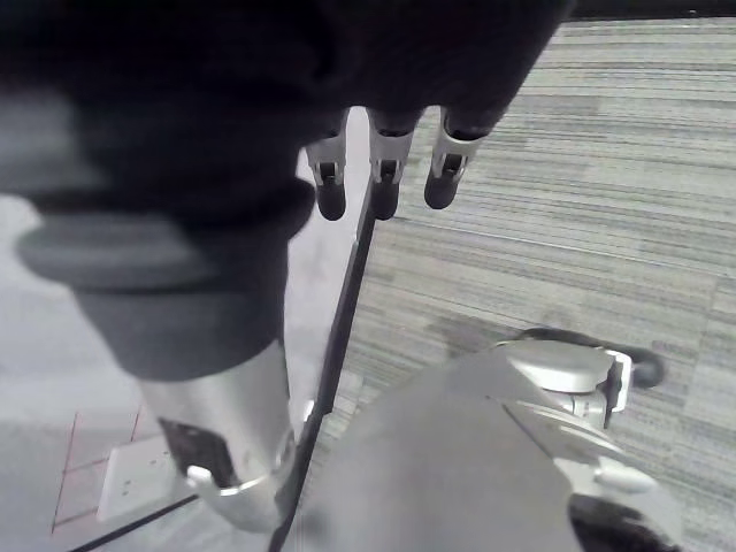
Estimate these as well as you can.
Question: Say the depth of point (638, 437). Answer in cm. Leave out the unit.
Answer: 51.6

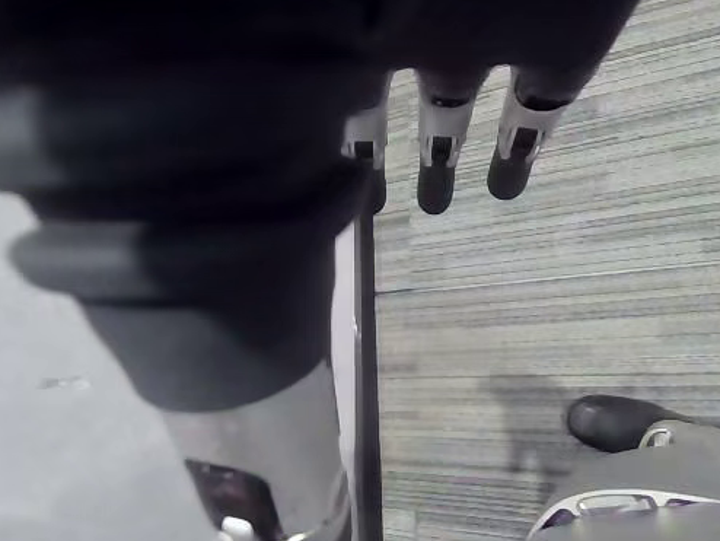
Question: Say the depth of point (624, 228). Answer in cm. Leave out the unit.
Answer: 58.6

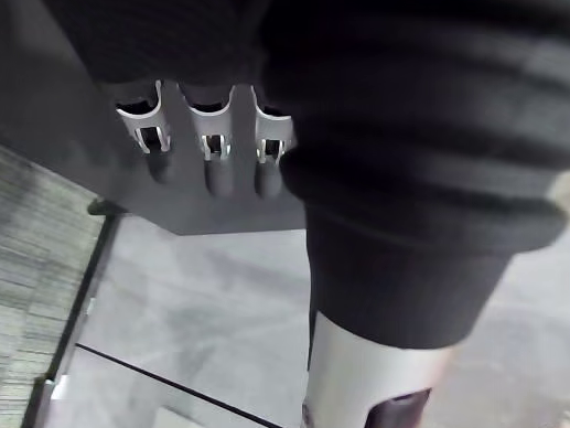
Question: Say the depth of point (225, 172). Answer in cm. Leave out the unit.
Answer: 17.8

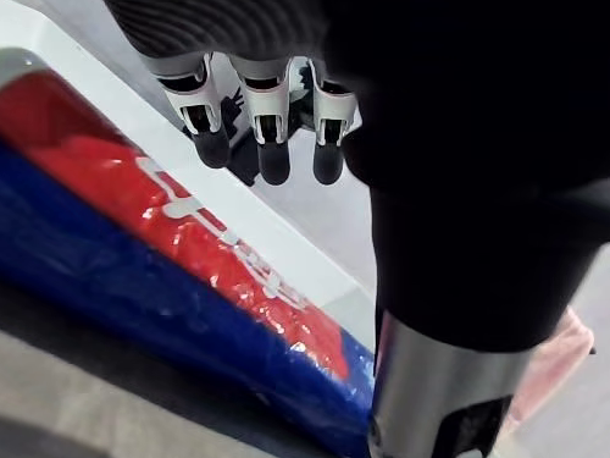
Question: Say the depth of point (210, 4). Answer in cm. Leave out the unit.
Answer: 6.6

